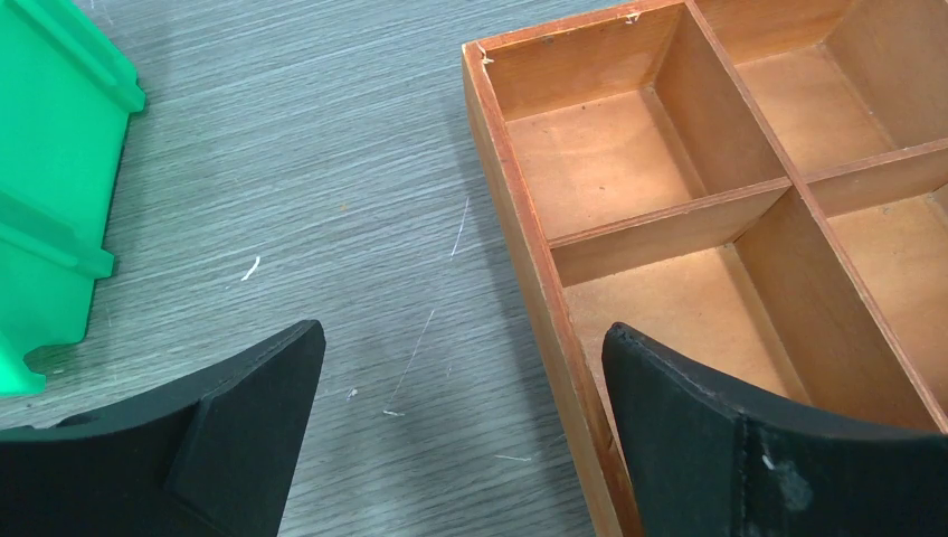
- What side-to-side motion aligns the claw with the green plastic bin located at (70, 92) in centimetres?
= left 16
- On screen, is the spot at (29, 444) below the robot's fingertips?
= yes
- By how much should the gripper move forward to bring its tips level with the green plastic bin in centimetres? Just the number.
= 10
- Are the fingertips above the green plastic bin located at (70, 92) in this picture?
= no
